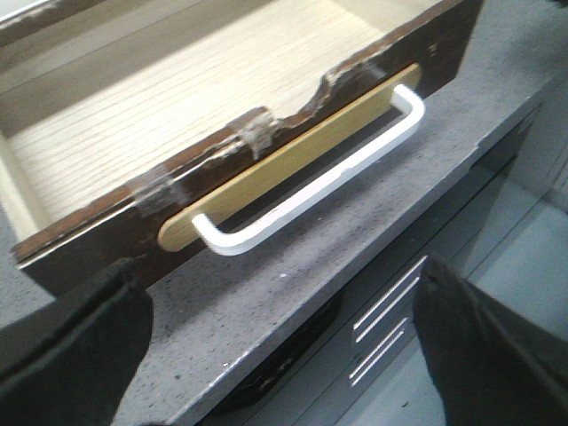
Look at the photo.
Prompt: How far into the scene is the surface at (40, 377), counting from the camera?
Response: 68 millimeters

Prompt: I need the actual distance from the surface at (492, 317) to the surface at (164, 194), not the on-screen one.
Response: 169 millimeters

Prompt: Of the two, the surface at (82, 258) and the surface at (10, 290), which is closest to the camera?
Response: the surface at (82, 258)

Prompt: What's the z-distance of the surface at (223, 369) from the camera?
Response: 337 millimeters

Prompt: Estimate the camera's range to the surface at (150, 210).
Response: 216 millimeters

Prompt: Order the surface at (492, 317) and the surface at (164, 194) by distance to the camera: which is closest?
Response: the surface at (492, 317)

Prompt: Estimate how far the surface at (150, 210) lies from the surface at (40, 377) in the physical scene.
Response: 153 millimeters

